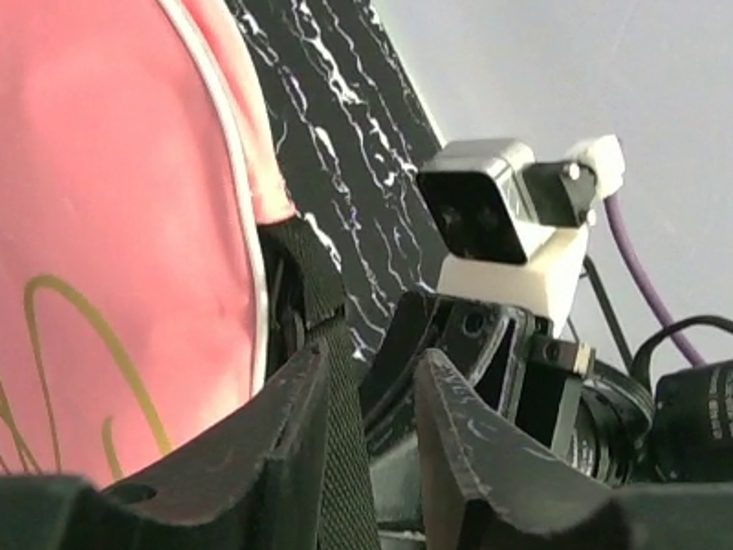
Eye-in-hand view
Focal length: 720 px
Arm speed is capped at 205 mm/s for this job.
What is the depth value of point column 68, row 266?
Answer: Approx. 7.0 inches
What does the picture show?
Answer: A pink bag with a black strap lies on a black surface with white veins, next to robot gripper hardware with a small camera and cables.
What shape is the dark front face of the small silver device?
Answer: It is a rectangle with rounded corners.
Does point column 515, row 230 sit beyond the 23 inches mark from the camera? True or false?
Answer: False
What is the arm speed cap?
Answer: 205 mm/s
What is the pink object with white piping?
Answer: A bag
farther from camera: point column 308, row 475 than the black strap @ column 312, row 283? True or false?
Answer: False
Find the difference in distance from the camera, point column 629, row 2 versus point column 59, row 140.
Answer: Approx. 17.0 inches
